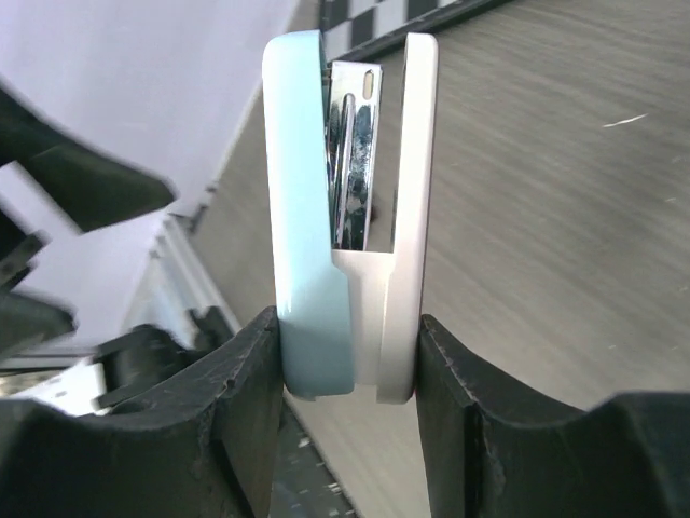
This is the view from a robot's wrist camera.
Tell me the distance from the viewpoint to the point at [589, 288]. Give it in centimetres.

29.9 centimetres

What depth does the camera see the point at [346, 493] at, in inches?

16.5 inches

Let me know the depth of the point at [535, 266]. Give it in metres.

0.326 metres

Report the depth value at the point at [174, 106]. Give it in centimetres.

63.9 centimetres

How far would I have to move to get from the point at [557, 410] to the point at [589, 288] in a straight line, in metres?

0.263 metres

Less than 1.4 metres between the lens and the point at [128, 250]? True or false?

true

